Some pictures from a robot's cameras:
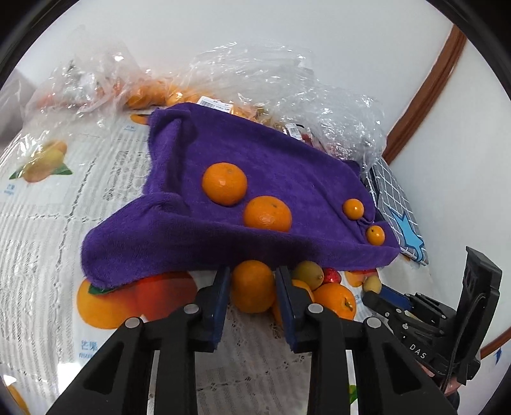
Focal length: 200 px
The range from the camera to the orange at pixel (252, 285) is 114 mm.
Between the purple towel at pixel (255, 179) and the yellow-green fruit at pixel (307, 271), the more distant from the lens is the purple towel.
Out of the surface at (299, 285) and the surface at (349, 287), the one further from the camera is the surface at (349, 287).
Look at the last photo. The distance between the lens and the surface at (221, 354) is 102 mm.
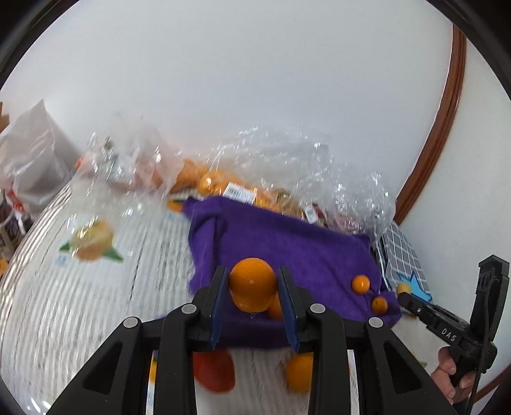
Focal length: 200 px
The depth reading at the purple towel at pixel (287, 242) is 340 mm.
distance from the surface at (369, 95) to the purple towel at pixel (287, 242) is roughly 464 mm
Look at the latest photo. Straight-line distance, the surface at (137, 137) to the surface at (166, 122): 133 mm.
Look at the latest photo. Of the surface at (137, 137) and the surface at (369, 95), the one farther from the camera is the surface at (369, 95).
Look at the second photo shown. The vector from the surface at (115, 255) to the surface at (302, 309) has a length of 209 mm.
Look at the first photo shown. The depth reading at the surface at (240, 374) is 97 mm.
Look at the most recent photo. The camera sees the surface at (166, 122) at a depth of 353 mm.
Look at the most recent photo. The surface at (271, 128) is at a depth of 366 mm.
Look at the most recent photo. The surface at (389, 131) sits 459 mm from the camera.
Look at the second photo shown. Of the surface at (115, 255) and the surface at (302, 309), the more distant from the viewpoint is the surface at (115, 255).
